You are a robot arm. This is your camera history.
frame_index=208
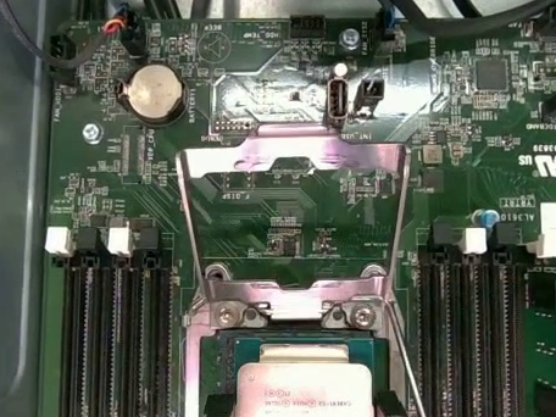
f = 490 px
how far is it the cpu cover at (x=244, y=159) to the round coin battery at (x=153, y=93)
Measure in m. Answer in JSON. {"result_m": 0.040}
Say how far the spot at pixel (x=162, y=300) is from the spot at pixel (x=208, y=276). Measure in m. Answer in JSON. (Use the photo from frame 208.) {"result_m": 0.018}
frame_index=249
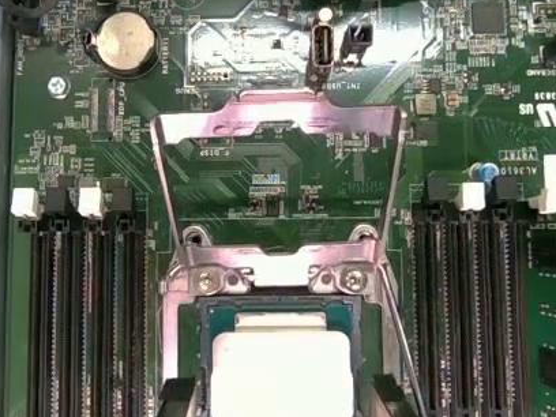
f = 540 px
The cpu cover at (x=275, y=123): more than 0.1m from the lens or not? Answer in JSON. {"result": true}
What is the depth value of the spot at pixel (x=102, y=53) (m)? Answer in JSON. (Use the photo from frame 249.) {"result_m": 0.174}
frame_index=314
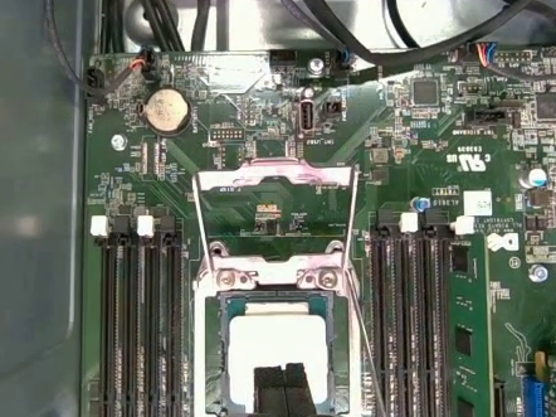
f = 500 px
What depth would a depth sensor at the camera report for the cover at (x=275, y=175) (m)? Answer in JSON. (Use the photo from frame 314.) {"result_m": 0.235}
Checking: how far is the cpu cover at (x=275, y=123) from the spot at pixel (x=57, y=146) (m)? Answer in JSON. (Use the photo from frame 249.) {"result_m": 0.074}
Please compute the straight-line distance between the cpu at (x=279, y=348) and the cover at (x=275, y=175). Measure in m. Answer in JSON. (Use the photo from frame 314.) {"result_m": 0.078}
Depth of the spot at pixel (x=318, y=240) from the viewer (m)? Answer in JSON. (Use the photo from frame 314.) {"result_m": 0.234}
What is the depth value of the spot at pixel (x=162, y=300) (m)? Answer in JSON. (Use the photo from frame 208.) {"result_m": 0.169}
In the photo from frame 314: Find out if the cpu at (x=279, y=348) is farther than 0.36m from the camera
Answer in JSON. {"result": false}
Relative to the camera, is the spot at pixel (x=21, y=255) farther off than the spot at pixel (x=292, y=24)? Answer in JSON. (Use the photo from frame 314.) {"result": false}
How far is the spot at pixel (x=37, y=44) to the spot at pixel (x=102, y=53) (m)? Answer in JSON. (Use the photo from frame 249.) {"result_m": 0.026}
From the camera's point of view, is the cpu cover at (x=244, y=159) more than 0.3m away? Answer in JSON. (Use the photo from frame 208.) {"result": false}
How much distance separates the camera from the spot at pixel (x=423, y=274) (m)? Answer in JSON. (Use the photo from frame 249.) {"result_m": 0.177}
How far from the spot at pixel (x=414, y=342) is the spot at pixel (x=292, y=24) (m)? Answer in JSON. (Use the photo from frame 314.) {"result_m": 0.166}
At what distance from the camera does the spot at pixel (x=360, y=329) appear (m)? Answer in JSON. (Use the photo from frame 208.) {"result_m": 0.165}
